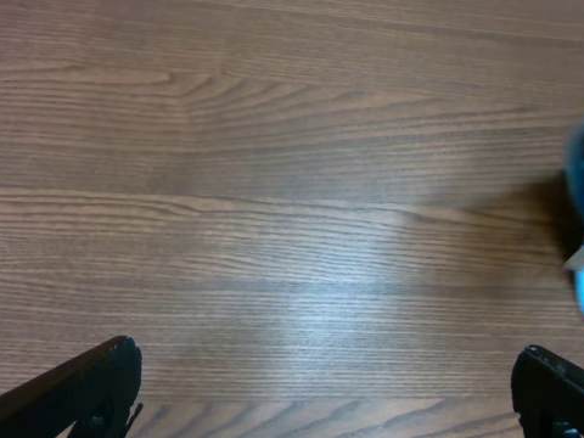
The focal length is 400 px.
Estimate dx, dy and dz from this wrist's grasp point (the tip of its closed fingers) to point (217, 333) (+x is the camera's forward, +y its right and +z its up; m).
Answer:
(0.214, -0.065, -0.054)

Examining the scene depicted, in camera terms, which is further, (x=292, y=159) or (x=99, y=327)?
(x=292, y=159)

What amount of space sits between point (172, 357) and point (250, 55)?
0.924ft

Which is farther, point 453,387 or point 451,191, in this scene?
point 451,191

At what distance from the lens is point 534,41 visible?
42.5 cm

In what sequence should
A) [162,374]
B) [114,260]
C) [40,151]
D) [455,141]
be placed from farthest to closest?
[455,141], [40,151], [114,260], [162,374]

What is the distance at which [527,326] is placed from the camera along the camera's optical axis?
323 mm

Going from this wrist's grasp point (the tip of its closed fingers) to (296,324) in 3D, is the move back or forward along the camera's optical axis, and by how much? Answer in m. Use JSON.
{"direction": "forward", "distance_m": 0.220}

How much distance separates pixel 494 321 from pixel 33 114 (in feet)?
1.42

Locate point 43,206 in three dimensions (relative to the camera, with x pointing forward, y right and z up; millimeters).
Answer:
(333, -197, 10)

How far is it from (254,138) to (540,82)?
0.32 metres

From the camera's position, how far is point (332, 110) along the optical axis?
14.90 inches

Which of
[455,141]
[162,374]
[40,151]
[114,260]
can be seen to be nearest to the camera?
[162,374]

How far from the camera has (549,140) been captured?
0.38 meters

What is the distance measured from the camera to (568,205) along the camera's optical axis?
0.36m

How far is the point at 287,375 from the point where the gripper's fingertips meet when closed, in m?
0.22

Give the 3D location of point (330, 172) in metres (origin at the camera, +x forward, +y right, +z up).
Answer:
(0.358, 0.036, 0.042)

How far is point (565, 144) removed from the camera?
1.262 feet

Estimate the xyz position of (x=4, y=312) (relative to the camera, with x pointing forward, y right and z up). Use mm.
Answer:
(307, -208, -68)

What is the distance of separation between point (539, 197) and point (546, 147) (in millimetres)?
59

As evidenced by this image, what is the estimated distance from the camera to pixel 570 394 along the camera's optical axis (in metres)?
0.07

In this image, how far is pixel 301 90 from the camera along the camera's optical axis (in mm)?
383

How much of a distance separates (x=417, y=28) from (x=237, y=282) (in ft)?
1.08

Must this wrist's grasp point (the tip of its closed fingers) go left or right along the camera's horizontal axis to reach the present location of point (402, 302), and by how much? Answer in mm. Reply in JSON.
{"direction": "right", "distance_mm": 84}

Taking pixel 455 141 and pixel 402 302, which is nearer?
pixel 402 302

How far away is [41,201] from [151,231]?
0.09 meters

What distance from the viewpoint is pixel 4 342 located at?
0.985ft
